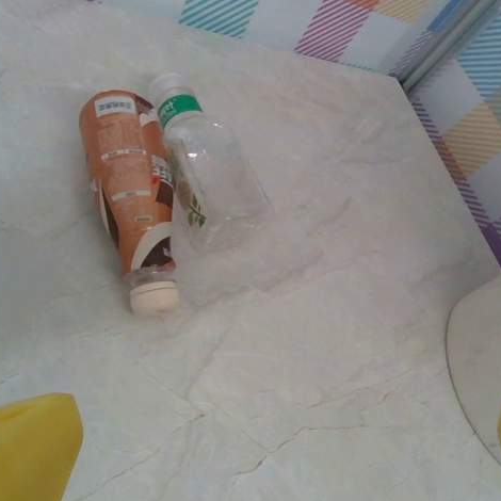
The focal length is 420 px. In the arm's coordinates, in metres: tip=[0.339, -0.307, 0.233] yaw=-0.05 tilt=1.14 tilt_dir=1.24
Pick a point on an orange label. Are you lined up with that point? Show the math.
Orange label: at (132, 180)
Spot straight below the gripper: (103, 496)
Error right in the image ≈ -0.034 m (measured in the arm's xy plane; from this camera angle, the point appears right of the landing spot)
Error up in the image ≈ 0.185 m
Image right, in the arm's axes = (cos(yaw), sin(yaw)) = (cos(-0.05), sin(-0.05)) = (0.999, -0.050)
Image up, in the arm's axes = (-sin(yaw), cos(yaw)) = (0.050, 0.999)
Move = error right · image right + error up · image up = -0.034 · (0.999, -0.050) + 0.185 · (0.050, 0.999) = (-0.025, 0.187) m
Goal = tip + move = (0.339, -0.307) + (-0.025, 0.187) = (0.314, -0.120) m
Distance to move = √((-0.025)² + 0.187²) = 0.189 m
Lined up (within 0.02 m)? 0.189 ≥ 0.02, so no
